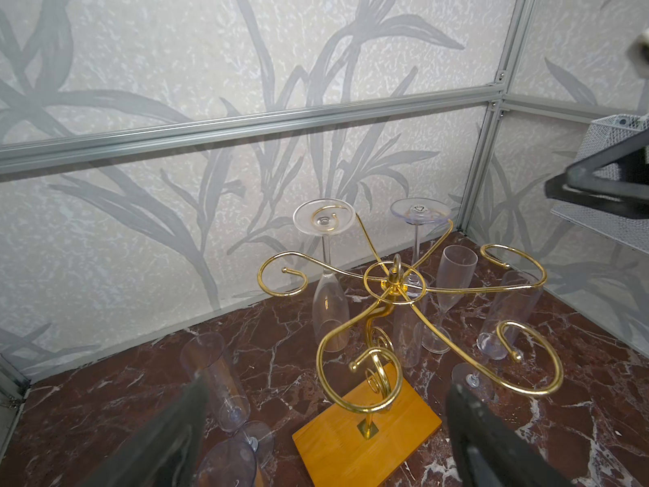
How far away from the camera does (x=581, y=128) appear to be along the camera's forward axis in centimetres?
60.1

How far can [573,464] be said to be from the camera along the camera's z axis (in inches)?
16.03

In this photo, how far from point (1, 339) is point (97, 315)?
0.475ft

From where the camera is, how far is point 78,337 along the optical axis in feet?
1.873

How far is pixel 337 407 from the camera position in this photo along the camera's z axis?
0.462 meters

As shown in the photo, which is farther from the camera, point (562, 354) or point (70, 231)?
point (562, 354)

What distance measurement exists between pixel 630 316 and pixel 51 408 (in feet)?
3.892

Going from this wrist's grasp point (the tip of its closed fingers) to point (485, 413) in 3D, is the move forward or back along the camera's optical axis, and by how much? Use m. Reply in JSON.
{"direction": "back", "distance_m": 0.019}

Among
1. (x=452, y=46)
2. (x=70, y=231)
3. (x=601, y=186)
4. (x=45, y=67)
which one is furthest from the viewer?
(x=452, y=46)

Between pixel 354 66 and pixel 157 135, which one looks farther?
pixel 354 66

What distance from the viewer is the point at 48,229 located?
46.0cm

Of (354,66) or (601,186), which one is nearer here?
(601,186)

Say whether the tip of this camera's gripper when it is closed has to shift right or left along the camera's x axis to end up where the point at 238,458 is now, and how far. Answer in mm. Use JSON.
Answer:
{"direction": "left", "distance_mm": 71}

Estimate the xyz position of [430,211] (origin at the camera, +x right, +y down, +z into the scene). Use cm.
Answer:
(12.8, -3.6, 33.0)

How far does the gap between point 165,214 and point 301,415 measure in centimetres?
43.1

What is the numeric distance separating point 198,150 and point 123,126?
11.2 centimetres

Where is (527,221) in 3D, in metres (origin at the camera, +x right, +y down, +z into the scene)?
(0.565, -0.056, 0.759)

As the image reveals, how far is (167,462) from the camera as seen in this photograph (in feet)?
0.253

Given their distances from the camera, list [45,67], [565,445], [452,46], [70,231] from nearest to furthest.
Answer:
[45,67] < [565,445] < [70,231] < [452,46]

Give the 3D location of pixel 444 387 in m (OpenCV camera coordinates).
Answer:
(0.222, 0.248, 0.503)

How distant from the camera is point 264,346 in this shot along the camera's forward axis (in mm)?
581

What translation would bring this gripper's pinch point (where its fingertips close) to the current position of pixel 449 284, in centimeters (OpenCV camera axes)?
(22.0, 1.7, 38.6)

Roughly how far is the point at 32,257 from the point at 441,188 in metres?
0.950

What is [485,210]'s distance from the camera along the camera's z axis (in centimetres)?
86.3

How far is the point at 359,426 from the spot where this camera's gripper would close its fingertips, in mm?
414

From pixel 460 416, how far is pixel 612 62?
2.596 ft

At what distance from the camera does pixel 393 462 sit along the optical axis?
1.319 feet
